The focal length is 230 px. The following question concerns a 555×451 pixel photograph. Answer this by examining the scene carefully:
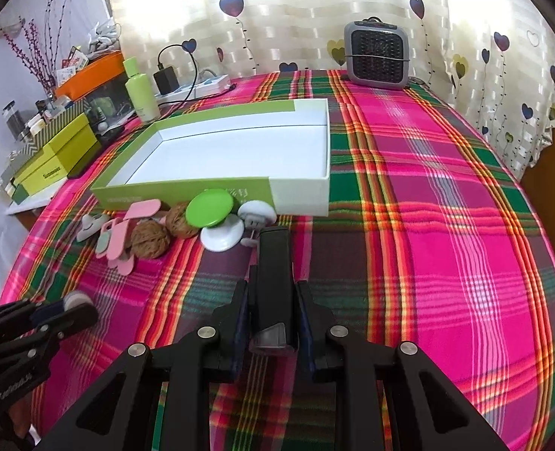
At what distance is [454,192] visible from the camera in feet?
0.520

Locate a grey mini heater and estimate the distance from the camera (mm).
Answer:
(378, 58), 295 mm

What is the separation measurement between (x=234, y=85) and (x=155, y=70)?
32.1cm

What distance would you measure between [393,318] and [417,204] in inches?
3.72

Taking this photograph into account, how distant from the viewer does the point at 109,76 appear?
0.411 m

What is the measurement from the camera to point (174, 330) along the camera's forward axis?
4.81 inches

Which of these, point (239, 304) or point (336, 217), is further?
point (336, 217)

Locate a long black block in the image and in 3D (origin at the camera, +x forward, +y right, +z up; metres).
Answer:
(273, 271), at (0.109, -0.002, -0.022)

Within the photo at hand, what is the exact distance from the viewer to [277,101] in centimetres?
23.8

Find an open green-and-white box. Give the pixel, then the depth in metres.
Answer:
(240,148), 0.241 metres

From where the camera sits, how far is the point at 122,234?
6.07 inches

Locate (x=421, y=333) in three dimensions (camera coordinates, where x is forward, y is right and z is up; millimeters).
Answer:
(99, 80, -59)

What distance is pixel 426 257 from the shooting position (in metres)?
0.127

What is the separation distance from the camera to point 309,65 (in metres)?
0.481

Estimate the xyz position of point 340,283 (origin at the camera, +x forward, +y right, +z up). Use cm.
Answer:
(12.9, 3.7, -3.3)

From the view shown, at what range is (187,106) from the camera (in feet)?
1.310

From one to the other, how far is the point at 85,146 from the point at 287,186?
56.0cm

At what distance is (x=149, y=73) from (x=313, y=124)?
60.1 centimetres

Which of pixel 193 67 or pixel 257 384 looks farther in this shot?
pixel 193 67

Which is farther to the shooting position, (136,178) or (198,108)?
(198,108)
